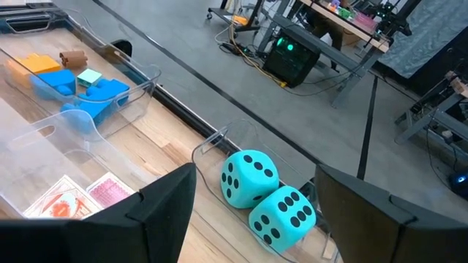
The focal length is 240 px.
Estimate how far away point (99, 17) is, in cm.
238.5
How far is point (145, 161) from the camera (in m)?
0.436
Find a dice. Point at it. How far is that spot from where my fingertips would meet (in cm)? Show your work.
Where the fingertips would meet: at (256, 172), depth ~ 10.9 cm
Dice: at (249, 175), depth ~ 39.6 cm
Ahead = object depth - fingertip depth = 39.6 - 10.9 = 28.7 cm
Right of the fingertips ~ 1.6 cm
Down from the fingertips ~ 5.4 cm
Straight-line distance = sqrt(ahead**2 + right**2 + down**2) = sqrt(28.7**2 + 1.6**2 + 5.4**2) = 29.2 cm
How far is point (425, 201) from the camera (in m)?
2.317
